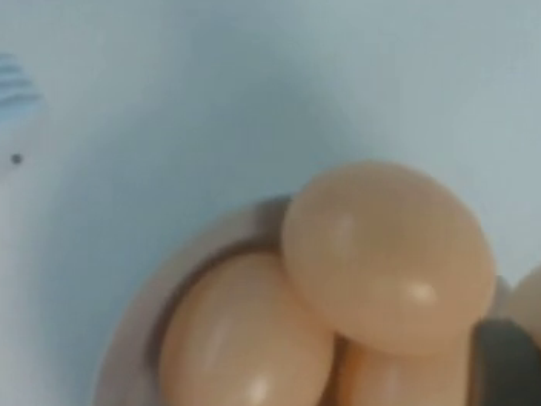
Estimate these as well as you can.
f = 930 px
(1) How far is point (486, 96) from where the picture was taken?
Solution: approx. 0.331 m
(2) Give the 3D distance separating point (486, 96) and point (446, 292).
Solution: approx. 0.137 m
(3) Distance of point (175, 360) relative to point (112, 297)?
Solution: approx. 0.042 m
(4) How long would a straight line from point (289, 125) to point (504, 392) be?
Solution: approx. 0.214 m
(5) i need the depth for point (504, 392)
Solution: approx. 0.094 m
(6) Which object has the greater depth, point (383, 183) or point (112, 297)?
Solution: point (112, 297)
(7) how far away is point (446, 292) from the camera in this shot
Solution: approx. 0.213 m
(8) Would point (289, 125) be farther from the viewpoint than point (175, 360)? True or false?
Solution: true
